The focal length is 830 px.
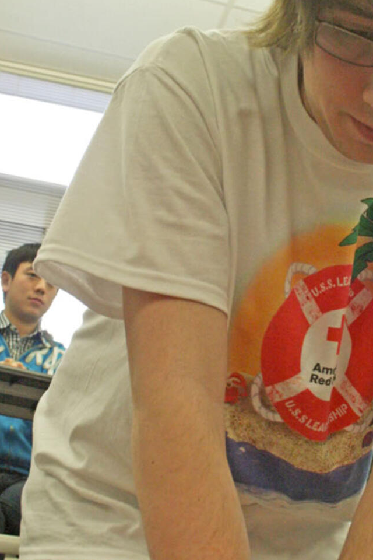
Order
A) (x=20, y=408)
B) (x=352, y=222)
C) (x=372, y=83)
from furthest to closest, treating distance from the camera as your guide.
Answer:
(x=20, y=408) > (x=352, y=222) > (x=372, y=83)

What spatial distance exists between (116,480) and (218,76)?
1.31 ft

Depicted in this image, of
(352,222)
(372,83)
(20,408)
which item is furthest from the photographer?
(20,408)

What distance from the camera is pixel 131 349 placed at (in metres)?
0.71

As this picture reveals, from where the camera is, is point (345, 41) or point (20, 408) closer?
point (345, 41)

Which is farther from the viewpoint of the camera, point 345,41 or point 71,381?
point 71,381

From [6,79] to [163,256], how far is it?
3735mm

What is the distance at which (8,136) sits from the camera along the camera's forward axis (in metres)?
4.12

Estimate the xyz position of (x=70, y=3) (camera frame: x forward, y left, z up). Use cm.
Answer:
(366, 52, 123)

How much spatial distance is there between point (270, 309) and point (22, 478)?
6.33ft

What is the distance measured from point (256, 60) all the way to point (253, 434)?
379 mm

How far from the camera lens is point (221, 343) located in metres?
0.71

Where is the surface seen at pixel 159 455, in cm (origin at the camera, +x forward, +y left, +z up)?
(65, 2, -13)

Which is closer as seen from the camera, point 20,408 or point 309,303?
point 309,303

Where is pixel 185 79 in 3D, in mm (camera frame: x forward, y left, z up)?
(768, 1, 188)

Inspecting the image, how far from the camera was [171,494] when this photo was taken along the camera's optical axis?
633 millimetres

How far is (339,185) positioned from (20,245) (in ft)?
10.7

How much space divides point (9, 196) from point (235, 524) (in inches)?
139

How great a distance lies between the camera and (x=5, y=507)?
2404 mm

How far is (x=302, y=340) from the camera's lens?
2.69 feet

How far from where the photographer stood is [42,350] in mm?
3040

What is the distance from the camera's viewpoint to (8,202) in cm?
399

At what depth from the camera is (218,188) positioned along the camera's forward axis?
2.55ft
